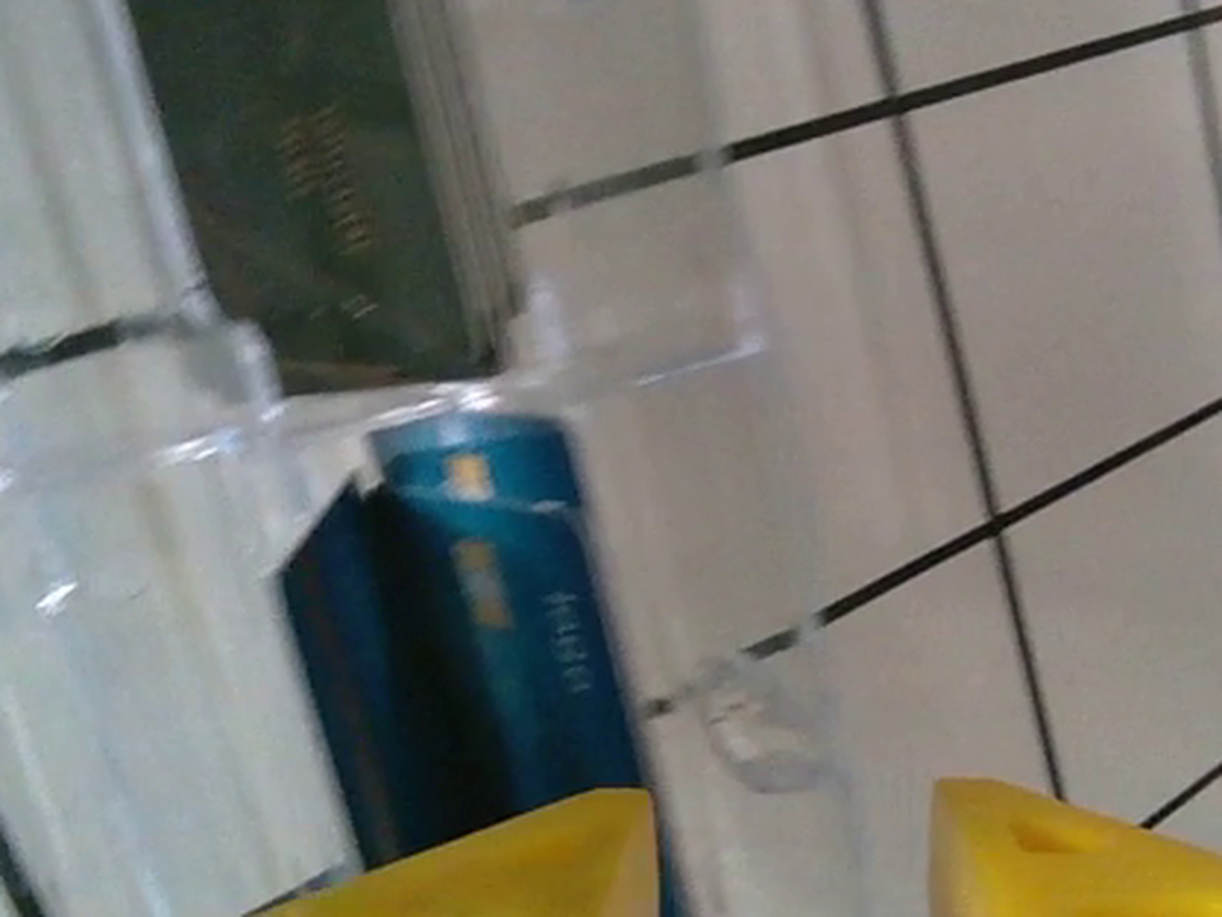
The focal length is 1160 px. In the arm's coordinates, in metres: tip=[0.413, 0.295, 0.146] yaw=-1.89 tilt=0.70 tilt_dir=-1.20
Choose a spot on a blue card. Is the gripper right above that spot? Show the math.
Blue card: pixel (517, 672)
Spot straight below the gripper: (596, 730)
Gap right in the picture ~ -0.003 m
Gap up in the picture ~ 0.004 m
Picture right, in the arm's axes = (cos(yaw), sin(yaw)) = (cos(-1.89), sin(-1.89)) = (-0.314, -0.949)
Picture up, in the arm's axes = (-sin(yaw), cos(yaw)) = (0.949, -0.314)
Move = gap right * picture right + gap up * picture up = -0.003 * (-0.314, -0.949) + 0.004 * (0.949, -0.314) = (0.005, 0.002) m
New position = tip + move = (0.413, 0.295) + (0.005, 0.002) = (0.418, 0.297) m
Length of the move = sqrt(0.005**2 + 0.002**2) = 0.005 m
Lined up (within 0.02 m)? 0.005 < 0.02, so yes
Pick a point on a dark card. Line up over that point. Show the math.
Dark card: pixel (268, 86)
Spot straight below the gripper: (596, 730)
Gap right in the picture ~ -0.029 m
Gap up in the picture ~ 0.068 m
Picture right, in the arm's axes = (cos(yaw), sin(yaw)) = (cos(-1.89), sin(-1.89)) = (-0.314, -0.949)
Picture up, in the arm's axes = (-sin(yaw), cos(yaw)) = (0.949, -0.314)
Move = gap right * picture right + gap up * picture up = -0.029 * (-0.314, -0.949) + 0.068 * (0.949, -0.314) = (0.074, 0.006) m
New position = tip + move = (0.413, 0.295) + (0.074, 0.006) = (0.487, 0.301) m
Length of the move = sqrt(0.074**2 + 0.006**2) = 0.074 m
Lined up to begin with (within 0.02 m)? 0.074 >= 0.02, so no
